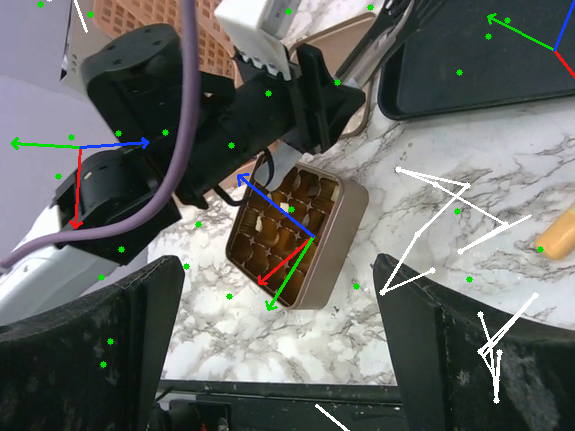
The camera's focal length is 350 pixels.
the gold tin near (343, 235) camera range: 45.2 centimetres
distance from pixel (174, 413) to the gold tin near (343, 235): 43.5 centimetres
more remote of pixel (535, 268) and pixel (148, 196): pixel (535, 268)
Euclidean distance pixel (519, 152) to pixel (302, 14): 46.3 centimetres
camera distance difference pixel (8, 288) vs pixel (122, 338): 16.8 centimetres
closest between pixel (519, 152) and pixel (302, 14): pixel (519, 152)
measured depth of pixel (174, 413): 59.7 centimetres
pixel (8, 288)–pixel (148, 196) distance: 13.1 centimetres
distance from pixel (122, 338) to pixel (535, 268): 35.4 centimetres
